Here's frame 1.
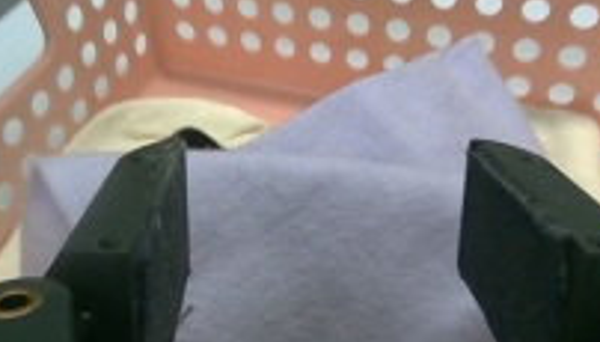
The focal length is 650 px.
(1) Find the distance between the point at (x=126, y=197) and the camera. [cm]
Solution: 8.5 cm
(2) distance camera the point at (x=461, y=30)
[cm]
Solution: 22.6 cm
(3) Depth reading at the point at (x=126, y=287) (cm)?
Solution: 7.2 cm
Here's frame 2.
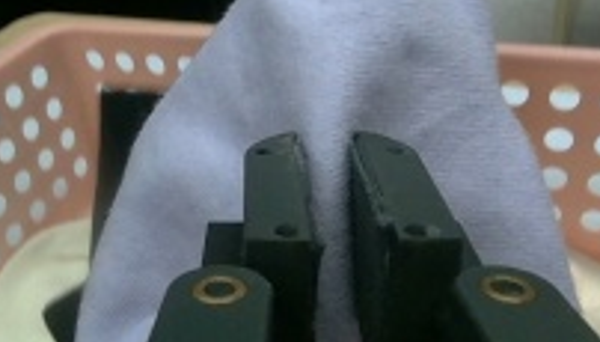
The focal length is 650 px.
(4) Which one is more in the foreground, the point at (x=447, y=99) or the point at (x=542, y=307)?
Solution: the point at (x=542, y=307)
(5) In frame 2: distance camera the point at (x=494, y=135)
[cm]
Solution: 12.0 cm
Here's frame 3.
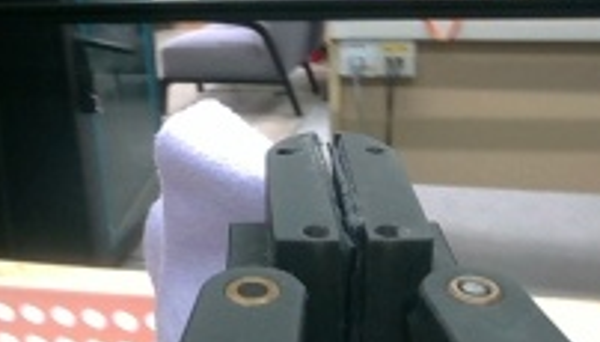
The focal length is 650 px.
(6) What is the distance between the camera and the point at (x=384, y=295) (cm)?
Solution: 8.1 cm
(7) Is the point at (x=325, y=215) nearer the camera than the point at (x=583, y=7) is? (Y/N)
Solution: Y
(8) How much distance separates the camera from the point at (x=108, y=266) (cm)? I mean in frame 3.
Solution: 169.7 cm
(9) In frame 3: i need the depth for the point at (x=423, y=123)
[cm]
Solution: 147.9 cm
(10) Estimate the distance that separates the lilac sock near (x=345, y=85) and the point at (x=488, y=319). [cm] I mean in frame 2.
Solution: 5.4 cm
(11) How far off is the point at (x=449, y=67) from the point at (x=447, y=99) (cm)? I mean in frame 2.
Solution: 0.6 cm
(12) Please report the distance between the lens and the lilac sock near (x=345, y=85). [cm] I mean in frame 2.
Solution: 11.0 cm
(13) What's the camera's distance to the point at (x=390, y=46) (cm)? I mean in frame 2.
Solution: 11.7 cm
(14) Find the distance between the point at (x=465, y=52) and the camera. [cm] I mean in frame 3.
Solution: 141.2 cm
